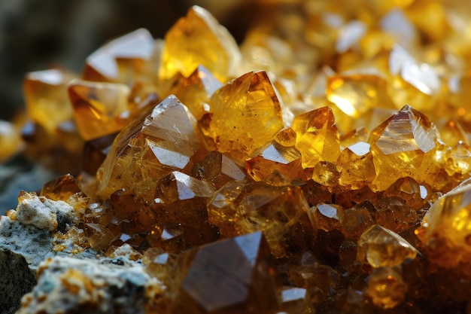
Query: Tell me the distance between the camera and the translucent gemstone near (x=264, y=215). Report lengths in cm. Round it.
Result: Close to 13 centimeters.
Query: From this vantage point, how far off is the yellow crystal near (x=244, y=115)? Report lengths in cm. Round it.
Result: Somewhere near 15 centimeters.
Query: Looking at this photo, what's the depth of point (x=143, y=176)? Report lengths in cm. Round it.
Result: Looks like 14 centimeters.
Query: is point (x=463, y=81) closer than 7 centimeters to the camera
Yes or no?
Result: No.
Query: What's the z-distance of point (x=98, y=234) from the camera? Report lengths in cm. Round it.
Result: 14 centimeters.
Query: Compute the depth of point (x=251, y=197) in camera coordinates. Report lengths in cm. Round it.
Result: 13 centimeters.
